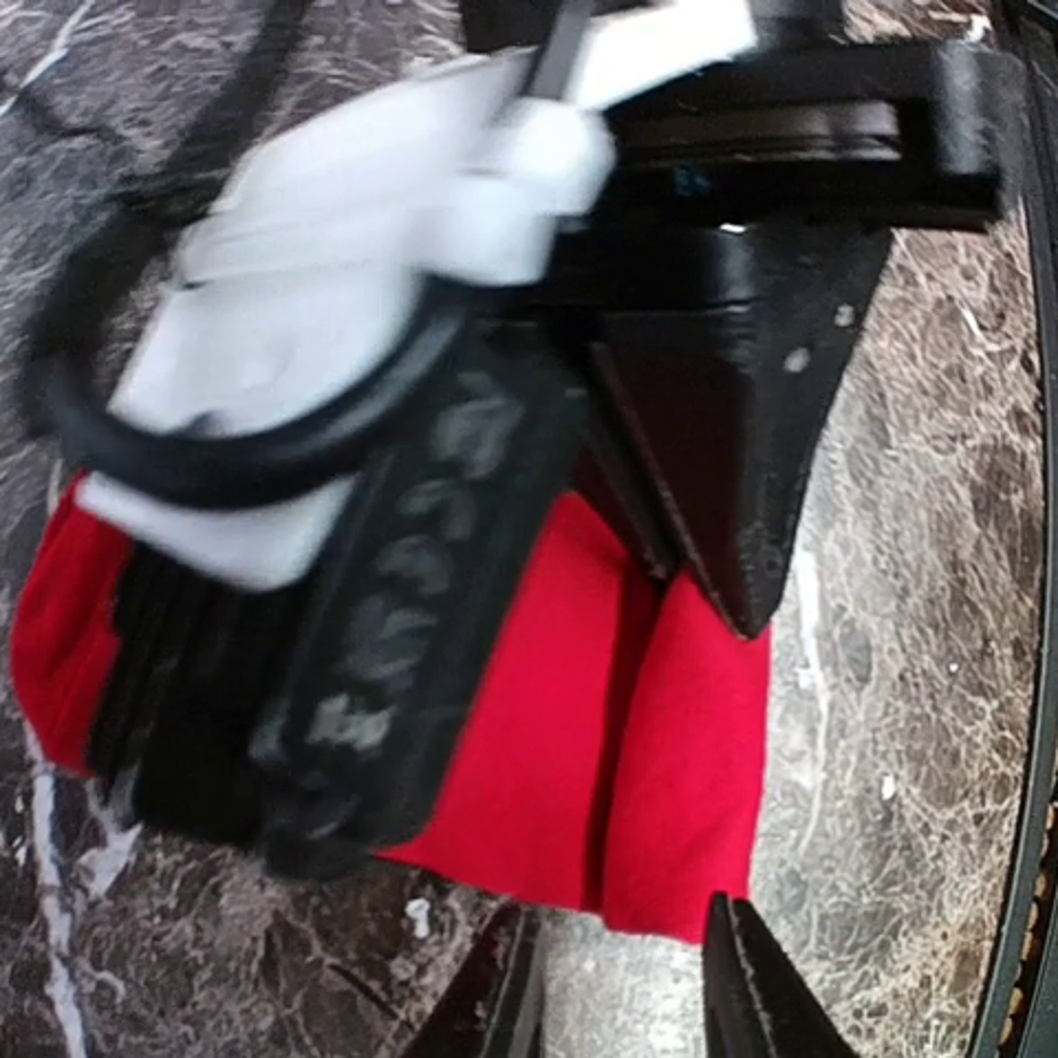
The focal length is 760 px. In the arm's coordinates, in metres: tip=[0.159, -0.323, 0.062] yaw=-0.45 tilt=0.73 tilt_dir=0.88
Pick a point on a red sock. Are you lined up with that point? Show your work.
Red sock: at (627, 772)
Where the gripper would land if lowered vertically: (571, 875)
Gap right in the picture ≈ 0.009 m
Gap up in the picture ≈ 0.020 m
Picture right, in the arm's axes = (cos(yaw), sin(yaw)) = (cos(-0.45), sin(-0.45)) = (0.900, -0.435)
Picture up, in the arm's axes = (-sin(yaw), cos(yaw)) = (0.435, 0.900)
Move = gap right * picture right + gap up * picture up = 0.009 * (0.900, -0.435) + 0.020 * (0.435, 0.900) = (0.017, 0.014) m
New position = tip + move = (0.159, -0.323) + (0.017, 0.014) = (0.176, -0.309) m
Distance to move = sqrt(0.017^2 + 0.014^2) = 0.022 m
Lined up (within 0.02 m)? 0.022 >= 0.02, so no
